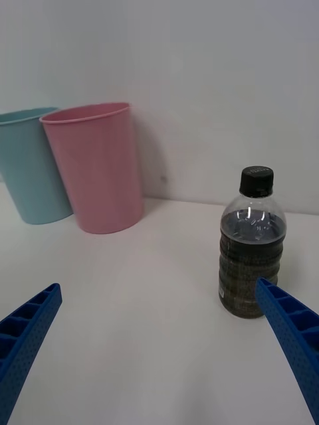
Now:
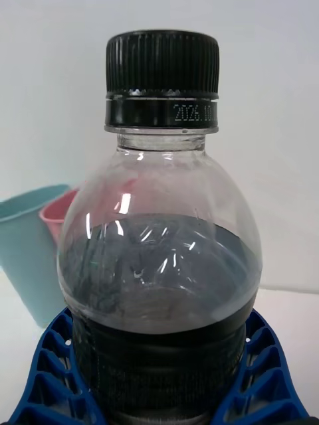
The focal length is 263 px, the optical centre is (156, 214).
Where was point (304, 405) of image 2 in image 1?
[210, 255]
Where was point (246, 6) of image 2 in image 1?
out of view
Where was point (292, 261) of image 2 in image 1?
[223, 180]
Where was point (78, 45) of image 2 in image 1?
out of view
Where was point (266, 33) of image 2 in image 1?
out of view
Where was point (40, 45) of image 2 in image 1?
out of view
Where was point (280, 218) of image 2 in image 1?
[217, 145]
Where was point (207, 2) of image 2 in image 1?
out of view
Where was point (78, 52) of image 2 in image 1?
out of view
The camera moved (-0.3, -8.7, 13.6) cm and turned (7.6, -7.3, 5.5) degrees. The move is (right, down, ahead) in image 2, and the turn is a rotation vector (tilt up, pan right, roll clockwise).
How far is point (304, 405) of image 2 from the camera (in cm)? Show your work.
Same point in image 1: (210, 255)
Lens distortion: too large to triangulate
Depth by eye ≈ 26.8 cm
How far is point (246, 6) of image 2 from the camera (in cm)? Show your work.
Same point in image 1: out of view, so can't triangulate
Depth by eye ≈ 27.9 cm
